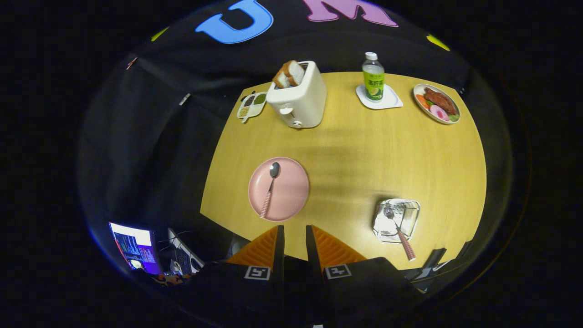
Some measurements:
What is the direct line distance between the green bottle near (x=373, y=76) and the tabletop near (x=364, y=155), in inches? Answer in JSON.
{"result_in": 10.2}
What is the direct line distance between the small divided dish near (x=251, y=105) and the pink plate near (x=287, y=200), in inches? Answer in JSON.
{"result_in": 21.2}
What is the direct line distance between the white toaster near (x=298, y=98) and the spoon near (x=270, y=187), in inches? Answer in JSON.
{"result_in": 12.3}
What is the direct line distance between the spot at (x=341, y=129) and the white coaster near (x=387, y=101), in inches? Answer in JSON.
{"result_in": 8.2}
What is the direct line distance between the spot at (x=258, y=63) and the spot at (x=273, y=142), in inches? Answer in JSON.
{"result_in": 20.5}
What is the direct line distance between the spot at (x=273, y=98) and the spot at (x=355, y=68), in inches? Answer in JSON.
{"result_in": 18.4}
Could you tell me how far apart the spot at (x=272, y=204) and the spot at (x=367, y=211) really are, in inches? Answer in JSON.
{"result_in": 11.1}
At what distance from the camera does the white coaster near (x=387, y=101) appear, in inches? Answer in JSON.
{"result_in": 14.7}
